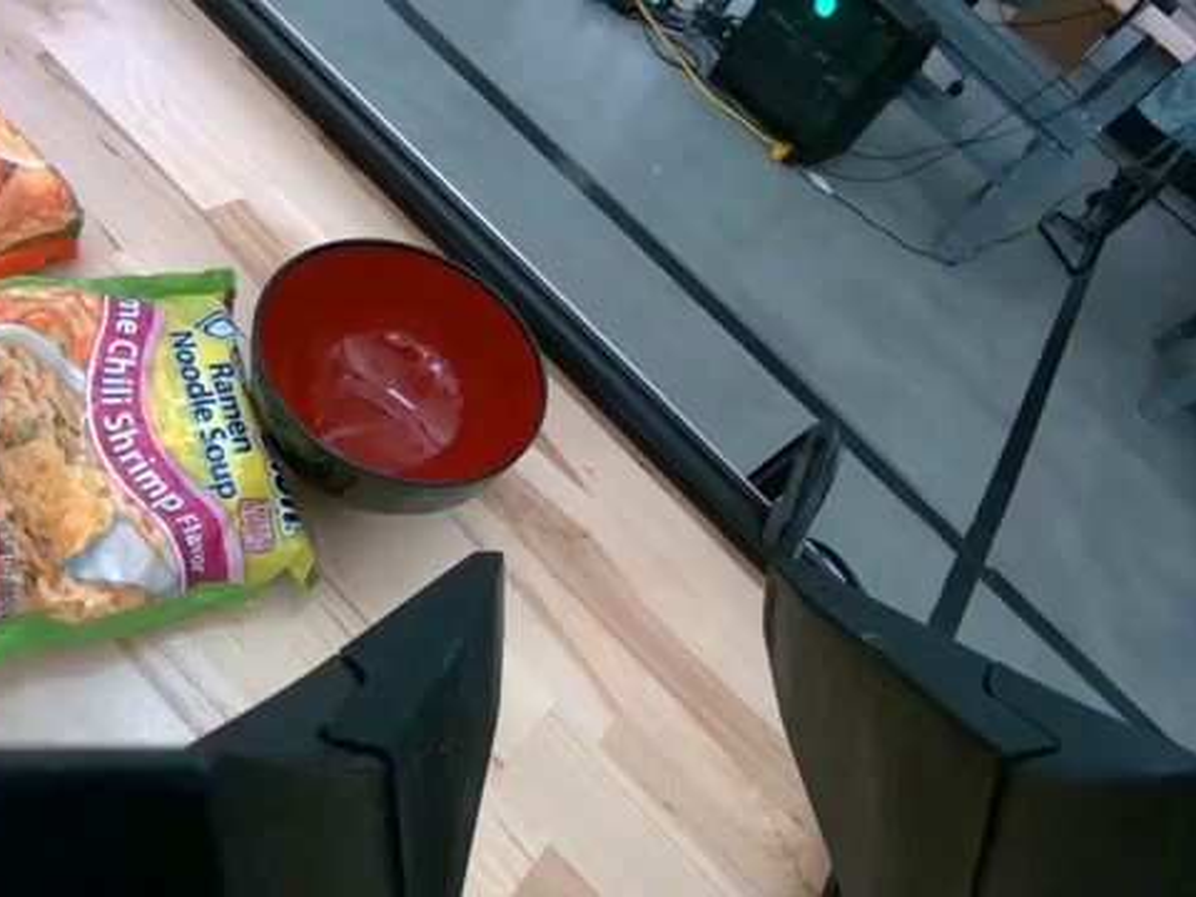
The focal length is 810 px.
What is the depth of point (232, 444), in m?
0.29
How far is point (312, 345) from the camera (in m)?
0.32
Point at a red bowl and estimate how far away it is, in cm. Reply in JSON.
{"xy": [397, 374], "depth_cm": 33.7}
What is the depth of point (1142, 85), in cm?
237.9
